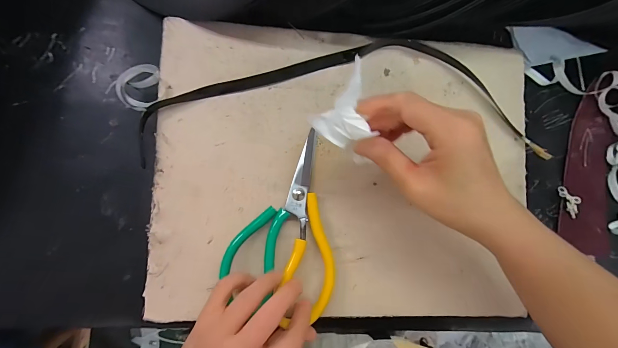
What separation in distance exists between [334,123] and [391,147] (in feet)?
0.157

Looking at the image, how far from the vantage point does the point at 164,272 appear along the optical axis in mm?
261

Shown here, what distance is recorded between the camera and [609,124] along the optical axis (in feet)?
1.140

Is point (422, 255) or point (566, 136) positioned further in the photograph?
point (566, 136)

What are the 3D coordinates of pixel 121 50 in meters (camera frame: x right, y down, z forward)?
(-0.202, -0.133, 0.295)

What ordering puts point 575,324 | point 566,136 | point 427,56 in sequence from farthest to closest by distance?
1. point 566,136
2. point 427,56
3. point 575,324

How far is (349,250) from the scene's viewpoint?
0.283 metres

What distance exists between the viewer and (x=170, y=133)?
270 millimetres

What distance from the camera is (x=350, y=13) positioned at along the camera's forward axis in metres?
0.273

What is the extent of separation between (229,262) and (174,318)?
0.079m

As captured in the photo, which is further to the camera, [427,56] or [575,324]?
[427,56]

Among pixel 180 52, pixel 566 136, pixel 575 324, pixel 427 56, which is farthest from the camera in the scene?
pixel 566 136

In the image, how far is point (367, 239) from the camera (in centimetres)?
28.5

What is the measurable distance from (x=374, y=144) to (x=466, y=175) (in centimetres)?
6.6

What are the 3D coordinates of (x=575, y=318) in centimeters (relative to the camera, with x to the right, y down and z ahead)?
(20.4, 11.1, 21.0)

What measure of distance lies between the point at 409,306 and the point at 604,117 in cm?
34.6

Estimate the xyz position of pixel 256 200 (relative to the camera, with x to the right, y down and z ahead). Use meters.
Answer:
(-0.053, 0.027, 0.278)

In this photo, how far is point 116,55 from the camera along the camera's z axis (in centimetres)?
29.2

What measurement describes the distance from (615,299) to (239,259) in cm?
29.1

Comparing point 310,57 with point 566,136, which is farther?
point 566,136

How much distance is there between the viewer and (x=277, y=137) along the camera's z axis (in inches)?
11.03

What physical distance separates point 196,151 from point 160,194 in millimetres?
53

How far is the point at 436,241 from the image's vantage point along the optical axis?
11.25 inches
